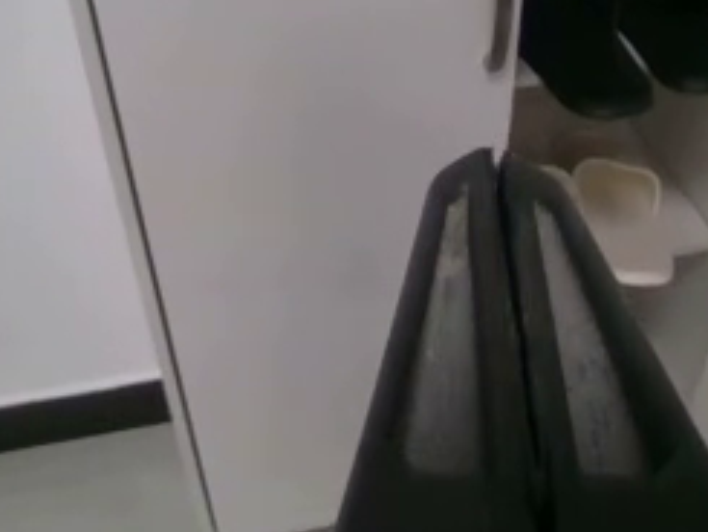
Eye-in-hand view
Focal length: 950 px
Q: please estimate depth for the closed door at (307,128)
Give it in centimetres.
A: 59.6 centimetres
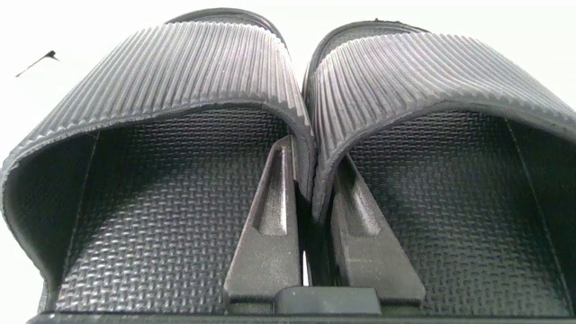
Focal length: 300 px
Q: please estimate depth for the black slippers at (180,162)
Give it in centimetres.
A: 14.9 centimetres
